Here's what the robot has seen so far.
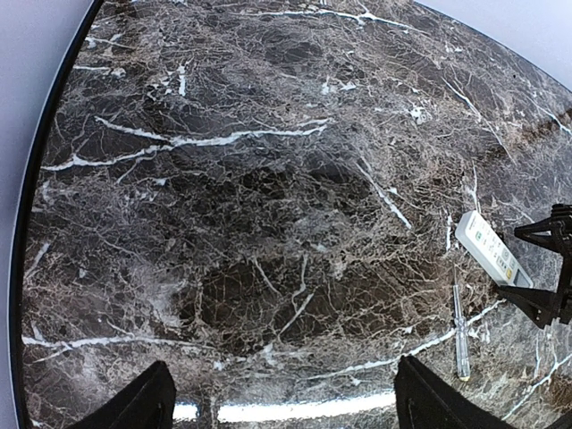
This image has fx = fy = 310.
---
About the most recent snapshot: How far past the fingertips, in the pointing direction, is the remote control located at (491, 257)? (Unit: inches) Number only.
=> 7.0
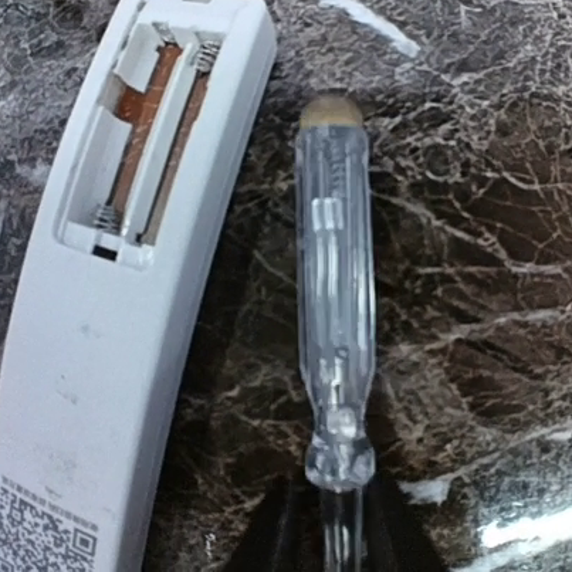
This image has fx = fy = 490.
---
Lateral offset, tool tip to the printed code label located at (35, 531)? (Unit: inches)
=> 2.5 left
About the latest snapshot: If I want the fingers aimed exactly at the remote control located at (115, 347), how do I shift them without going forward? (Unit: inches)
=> 1.6 left; 1.3 up
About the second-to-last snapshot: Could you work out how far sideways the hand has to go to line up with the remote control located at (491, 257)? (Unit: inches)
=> 9.2 right
